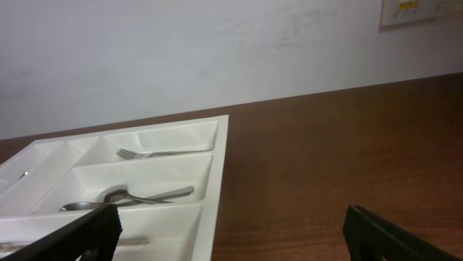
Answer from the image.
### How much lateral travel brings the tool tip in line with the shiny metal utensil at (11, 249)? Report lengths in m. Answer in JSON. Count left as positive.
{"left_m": 0.295}

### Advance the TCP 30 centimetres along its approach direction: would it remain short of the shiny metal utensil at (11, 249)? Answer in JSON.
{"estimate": false}

